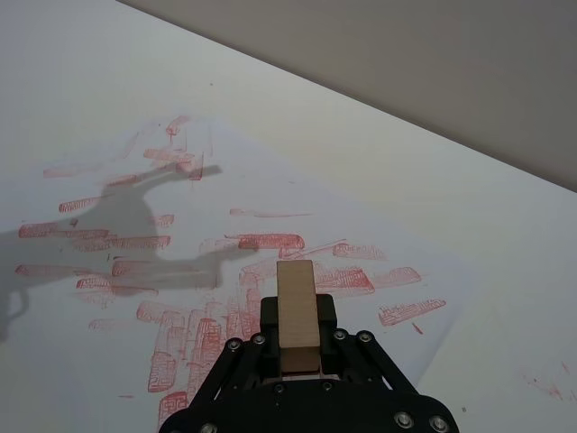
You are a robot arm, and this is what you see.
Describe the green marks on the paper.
The marks are red, not green.
which one is more distant point (361, 42) or the stamp located at (297, 308)
point (361, 42)
Give the 3D distance separating the stamp located at (297, 308) and point (461, 188). Use mm. Number only.
194
Find the real distance, not the image one, between point (68, 397) and point (361, 42). Use mm. Number only.
368
In terms of distance from the camera, does point (150, 238) exceed point (272, 341)?
Yes.
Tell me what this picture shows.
A black gripper holds a light wooden block over a white sheet covered in red, mostly rectangular marks, with a shadow falling across the left side.
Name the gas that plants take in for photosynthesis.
Carbon dioxide
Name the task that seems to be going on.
Stamping marks onto paper
